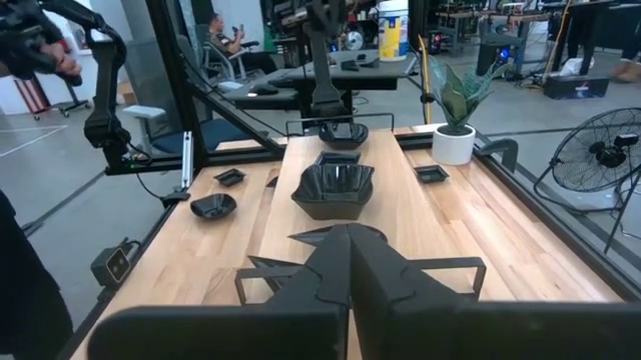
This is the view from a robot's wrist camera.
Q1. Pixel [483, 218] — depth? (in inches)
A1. about 23.3 in

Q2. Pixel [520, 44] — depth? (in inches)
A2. about 173.7 in

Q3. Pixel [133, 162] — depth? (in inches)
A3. about 36.0 in

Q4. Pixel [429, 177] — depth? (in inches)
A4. about 28.6 in

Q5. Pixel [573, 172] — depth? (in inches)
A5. about 74.6 in

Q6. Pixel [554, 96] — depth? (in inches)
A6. about 147.1 in

